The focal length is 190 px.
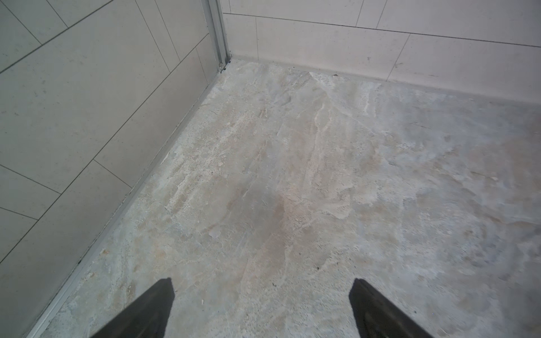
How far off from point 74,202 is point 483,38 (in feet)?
2.315

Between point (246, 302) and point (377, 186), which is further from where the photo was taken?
point (377, 186)

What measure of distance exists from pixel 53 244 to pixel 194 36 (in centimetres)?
43.3

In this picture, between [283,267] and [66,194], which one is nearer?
[283,267]

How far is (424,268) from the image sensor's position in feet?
0.762

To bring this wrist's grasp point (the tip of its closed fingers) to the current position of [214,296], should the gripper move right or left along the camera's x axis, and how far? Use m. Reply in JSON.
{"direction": "left", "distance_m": 0.057}

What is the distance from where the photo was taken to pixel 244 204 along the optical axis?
0.286 m

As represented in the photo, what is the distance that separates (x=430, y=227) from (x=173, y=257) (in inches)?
13.76

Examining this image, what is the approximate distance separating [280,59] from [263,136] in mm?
247

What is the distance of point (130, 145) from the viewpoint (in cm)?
34.2

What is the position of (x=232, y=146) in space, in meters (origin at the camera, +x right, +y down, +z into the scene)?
(-0.052, -0.057, 0.342)

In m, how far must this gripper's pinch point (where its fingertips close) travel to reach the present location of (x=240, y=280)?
0.162

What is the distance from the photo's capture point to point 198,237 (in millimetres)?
268

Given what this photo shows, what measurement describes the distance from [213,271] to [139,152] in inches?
10.37

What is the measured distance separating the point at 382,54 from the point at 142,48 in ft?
1.506

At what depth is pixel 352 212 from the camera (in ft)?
0.888

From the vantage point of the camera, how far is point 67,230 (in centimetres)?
28.0

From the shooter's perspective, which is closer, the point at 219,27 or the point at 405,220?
the point at 405,220

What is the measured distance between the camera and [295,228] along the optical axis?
0.265 m

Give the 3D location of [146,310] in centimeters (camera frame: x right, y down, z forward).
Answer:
(-4.3, 4.6, 7.1)

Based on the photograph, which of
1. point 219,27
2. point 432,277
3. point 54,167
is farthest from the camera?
point 219,27

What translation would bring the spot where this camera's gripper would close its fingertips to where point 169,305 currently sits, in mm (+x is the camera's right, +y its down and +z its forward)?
(-42, 4, -6)

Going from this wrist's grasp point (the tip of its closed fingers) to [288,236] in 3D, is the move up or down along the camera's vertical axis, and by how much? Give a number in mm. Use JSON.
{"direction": "down", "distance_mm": 22}

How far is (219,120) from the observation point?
0.373m

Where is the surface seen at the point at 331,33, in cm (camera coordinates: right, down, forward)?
(14.7, -28.5, 39.4)

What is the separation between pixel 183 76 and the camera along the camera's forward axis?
41.7cm

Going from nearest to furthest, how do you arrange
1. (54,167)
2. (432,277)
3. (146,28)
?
(432,277)
(54,167)
(146,28)
